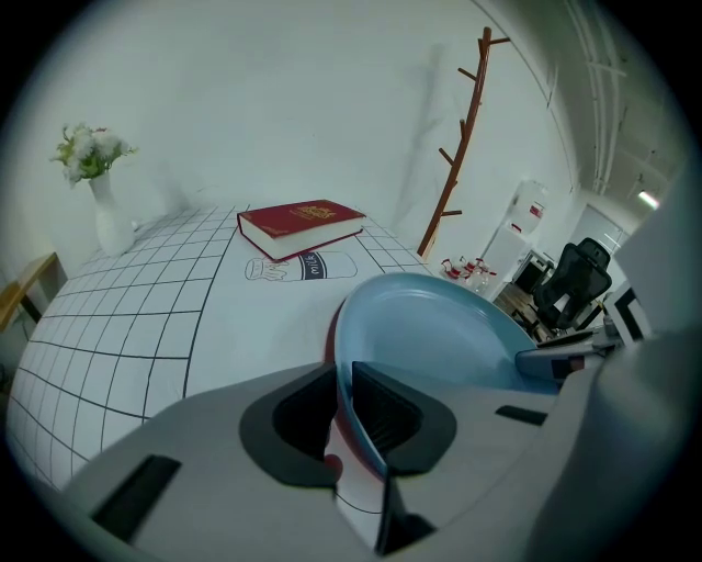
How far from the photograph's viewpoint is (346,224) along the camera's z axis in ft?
1.222

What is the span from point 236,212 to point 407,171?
68.9 centimetres

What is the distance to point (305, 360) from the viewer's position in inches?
6.18

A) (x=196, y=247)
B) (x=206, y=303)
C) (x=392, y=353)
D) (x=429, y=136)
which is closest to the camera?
(x=392, y=353)

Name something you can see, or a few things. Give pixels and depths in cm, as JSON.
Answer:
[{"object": "red plate", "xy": [329, 338], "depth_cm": 18.3}, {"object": "blue plate", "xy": [440, 329], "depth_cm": 17.9}]

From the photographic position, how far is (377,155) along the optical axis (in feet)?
1.808

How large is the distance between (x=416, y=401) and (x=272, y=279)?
0.240 meters

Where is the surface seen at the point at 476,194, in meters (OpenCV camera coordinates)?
(0.799, -0.527, 0.796)

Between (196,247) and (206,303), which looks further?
(196,247)

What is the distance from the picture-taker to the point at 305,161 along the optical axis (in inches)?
19.64

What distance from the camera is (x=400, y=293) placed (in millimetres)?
193

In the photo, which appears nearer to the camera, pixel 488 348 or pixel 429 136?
pixel 488 348

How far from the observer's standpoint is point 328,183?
1.884 feet

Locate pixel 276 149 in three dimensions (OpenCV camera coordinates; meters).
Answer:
(-0.235, -0.437, 0.443)

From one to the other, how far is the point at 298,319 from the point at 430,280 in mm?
176

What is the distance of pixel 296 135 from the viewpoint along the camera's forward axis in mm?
433

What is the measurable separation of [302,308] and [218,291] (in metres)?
0.127

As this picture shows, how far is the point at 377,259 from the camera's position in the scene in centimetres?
33.9
